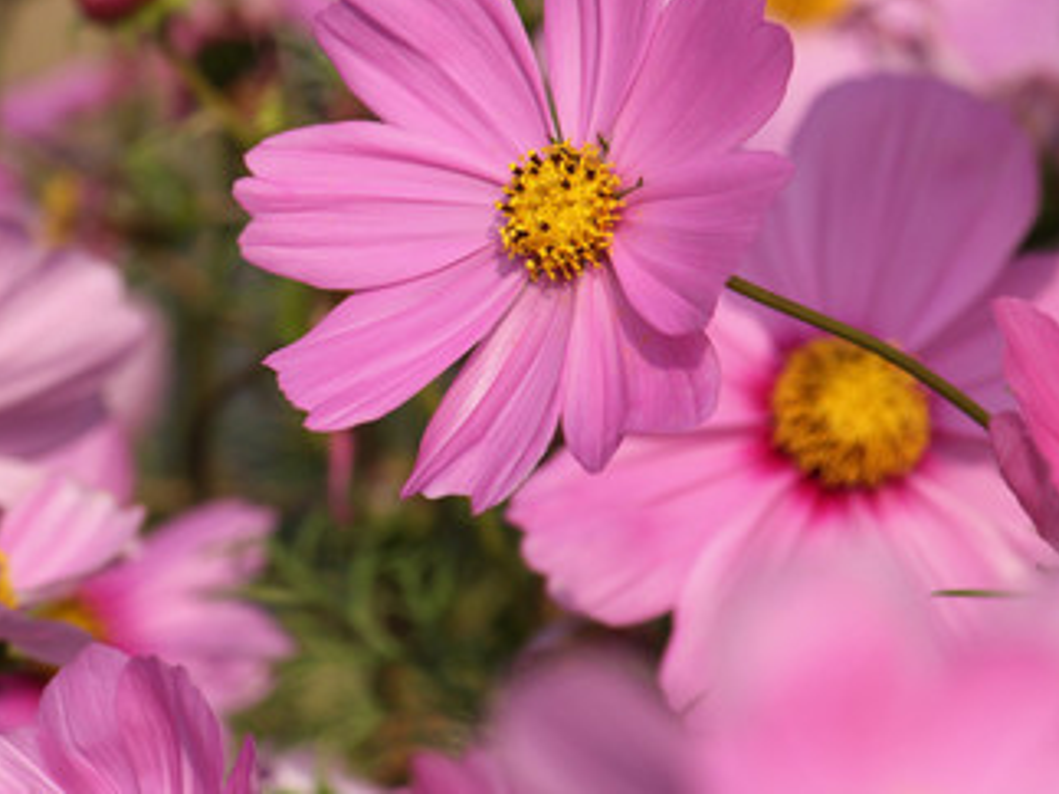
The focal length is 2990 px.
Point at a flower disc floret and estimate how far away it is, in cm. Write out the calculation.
Location: (847, 415)
Edges: (778, 375), (919, 457)
Span in the image = √((919 - 778)² + (457 - 375)²) = 163 px
Actual span ≈ 1.9 cm
Depth = focal length × actual span / span in the image = 2990 × 1.9 / 163 = 34.9 cm
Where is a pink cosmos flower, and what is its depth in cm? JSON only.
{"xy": [526, 191], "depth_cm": 32.3}
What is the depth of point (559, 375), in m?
0.32
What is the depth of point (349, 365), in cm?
32.0
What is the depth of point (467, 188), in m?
0.33
